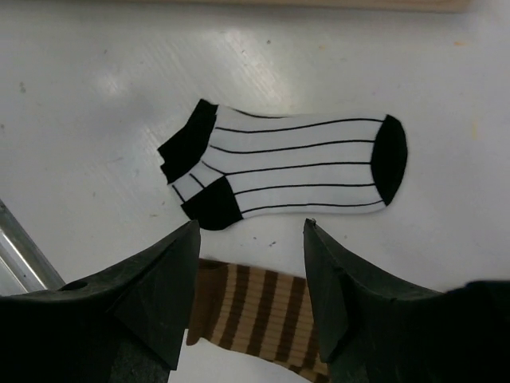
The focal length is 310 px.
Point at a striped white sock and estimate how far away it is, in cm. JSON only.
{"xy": [236, 165], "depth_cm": 27.0}
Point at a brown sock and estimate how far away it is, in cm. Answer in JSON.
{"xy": [250, 310], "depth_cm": 27.4}
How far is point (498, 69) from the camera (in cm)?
24.8
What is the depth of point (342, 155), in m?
0.26
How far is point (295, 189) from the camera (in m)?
0.27
